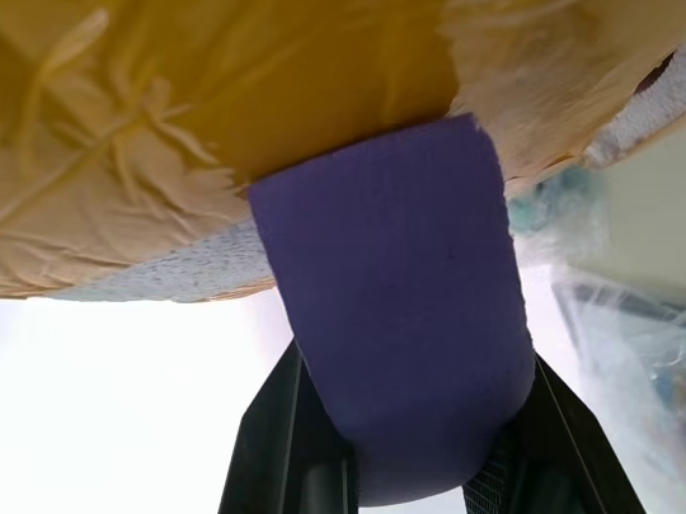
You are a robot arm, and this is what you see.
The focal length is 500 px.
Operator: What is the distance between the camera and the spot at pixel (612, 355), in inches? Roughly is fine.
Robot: 17 in from the camera.
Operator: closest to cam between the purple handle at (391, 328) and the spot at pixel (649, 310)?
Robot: Closer: the purple handle at (391, 328)
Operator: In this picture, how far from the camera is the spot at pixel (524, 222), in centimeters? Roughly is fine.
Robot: Approximately 46 cm.
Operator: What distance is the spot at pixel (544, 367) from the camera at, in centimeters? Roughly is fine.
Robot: That's 7 cm.
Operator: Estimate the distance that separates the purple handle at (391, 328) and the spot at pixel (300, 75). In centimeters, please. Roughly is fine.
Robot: Approximately 3 cm.
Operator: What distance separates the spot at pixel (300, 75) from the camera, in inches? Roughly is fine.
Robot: About 2 in from the camera.
